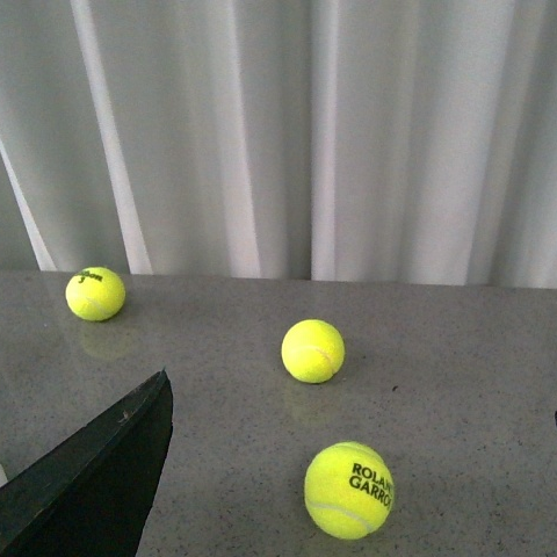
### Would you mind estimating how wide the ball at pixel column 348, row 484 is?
about 6.6 cm

